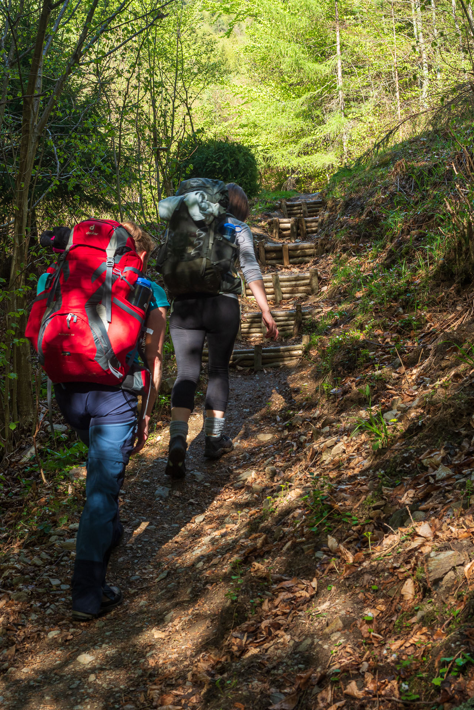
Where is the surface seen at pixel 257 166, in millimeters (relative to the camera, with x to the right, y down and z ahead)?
(674, -6200, 16500)

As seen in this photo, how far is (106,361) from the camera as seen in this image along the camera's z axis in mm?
2406

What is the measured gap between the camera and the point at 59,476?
14.2ft

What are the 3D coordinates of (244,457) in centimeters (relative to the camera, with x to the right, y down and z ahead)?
(7, 90, 441)

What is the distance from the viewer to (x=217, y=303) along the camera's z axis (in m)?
3.68

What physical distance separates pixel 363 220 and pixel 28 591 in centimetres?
772

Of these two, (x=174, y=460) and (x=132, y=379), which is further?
(x=174, y=460)

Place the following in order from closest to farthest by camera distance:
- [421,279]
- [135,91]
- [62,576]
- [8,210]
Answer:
1. [62,576]
2. [421,279]
3. [8,210]
4. [135,91]

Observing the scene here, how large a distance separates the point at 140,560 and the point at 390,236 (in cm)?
561

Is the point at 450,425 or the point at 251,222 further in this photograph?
the point at 251,222

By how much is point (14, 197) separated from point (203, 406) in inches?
113

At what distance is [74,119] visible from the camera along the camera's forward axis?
9.05m

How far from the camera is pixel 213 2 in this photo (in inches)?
1041

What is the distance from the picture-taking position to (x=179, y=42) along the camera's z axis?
6.83 m

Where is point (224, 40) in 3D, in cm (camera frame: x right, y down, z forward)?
(-97, -2470, 3950)

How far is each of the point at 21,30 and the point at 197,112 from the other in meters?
17.1

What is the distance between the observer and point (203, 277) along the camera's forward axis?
3535mm

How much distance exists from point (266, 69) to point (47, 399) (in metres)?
24.5

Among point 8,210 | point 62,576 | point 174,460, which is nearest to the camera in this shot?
point 62,576

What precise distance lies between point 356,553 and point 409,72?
68.9ft

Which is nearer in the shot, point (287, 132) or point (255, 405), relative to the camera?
point (255, 405)

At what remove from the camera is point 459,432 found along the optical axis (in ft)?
9.20

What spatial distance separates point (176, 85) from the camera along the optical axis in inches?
279
